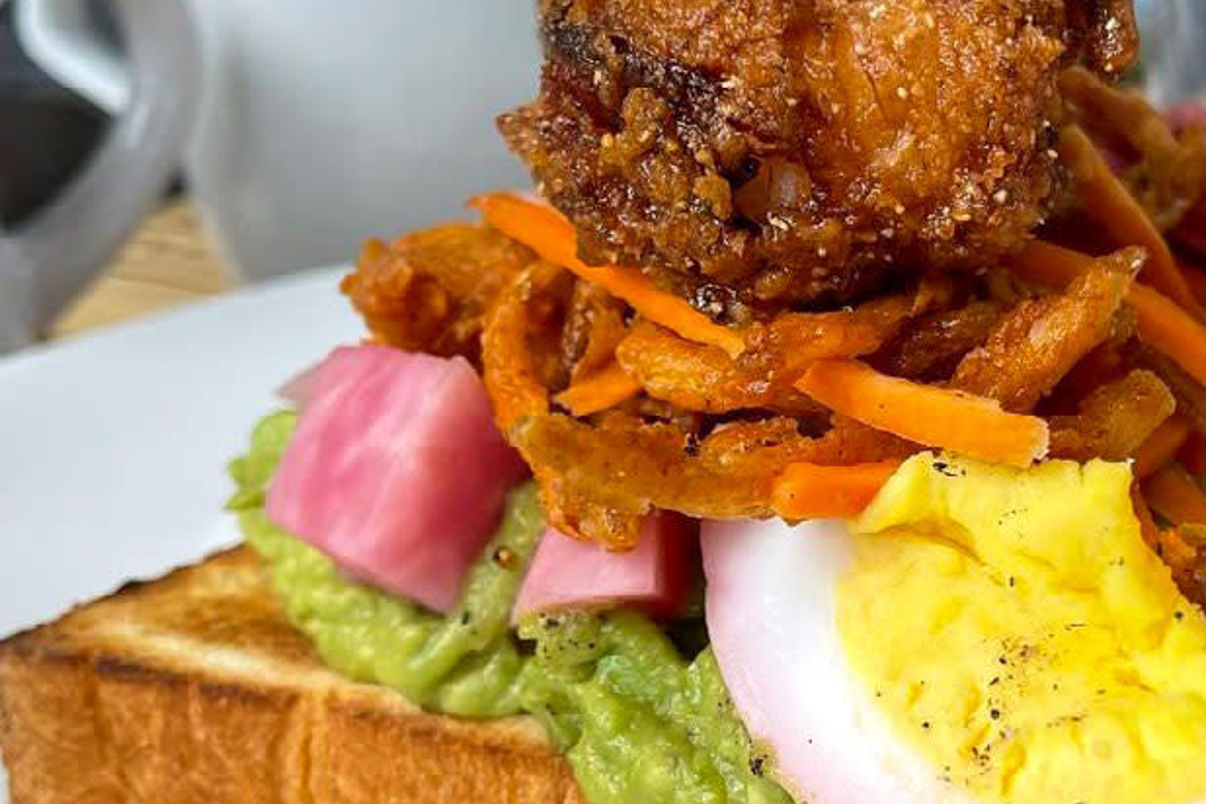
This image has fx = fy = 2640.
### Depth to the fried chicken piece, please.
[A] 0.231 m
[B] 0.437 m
[A]

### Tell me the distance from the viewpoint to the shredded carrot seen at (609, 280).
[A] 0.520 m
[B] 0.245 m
[B]

